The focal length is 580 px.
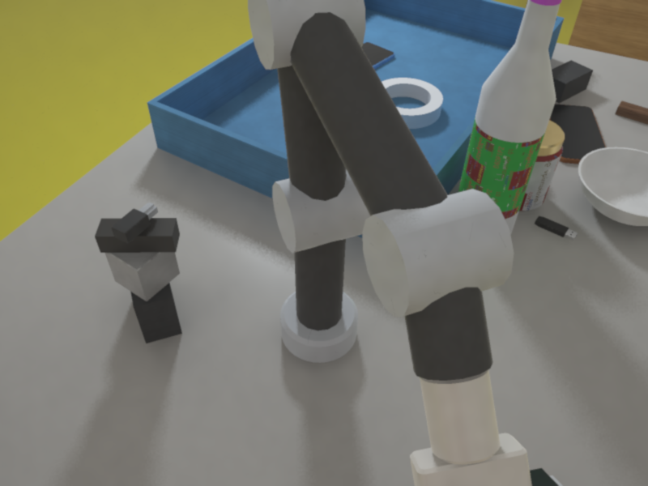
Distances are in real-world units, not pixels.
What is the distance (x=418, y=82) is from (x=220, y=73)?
31.5cm

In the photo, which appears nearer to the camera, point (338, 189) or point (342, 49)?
point (342, 49)

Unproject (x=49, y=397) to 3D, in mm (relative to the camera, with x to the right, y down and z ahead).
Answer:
(-263, 148, 556)

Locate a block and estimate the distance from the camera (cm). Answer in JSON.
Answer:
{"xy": [145, 241], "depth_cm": 53.9}

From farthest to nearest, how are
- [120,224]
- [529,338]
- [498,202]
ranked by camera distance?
[498,202] → [529,338] → [120,224]

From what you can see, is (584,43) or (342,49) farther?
(584,43)

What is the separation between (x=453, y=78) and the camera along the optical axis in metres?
0.996

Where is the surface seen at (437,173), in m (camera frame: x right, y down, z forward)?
(0.135, -0.082, 0.689)

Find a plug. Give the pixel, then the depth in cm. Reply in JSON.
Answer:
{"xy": [555, 228], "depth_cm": 72.4}

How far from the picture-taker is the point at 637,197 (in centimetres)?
77.4

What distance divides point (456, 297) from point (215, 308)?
1.220 ft

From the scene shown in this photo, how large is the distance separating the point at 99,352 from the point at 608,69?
957mm

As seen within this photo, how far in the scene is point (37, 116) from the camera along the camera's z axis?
239.8 centimetres

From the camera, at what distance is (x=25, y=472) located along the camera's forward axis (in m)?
0.504

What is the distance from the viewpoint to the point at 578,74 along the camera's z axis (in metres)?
0.942

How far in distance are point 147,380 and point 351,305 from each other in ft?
0.705

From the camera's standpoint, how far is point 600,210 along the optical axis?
72.5cm

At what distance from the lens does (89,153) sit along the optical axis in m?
2.219

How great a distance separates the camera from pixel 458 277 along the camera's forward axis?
0.316 metres

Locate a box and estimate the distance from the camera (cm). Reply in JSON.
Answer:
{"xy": [570, 79], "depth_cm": 93.0}
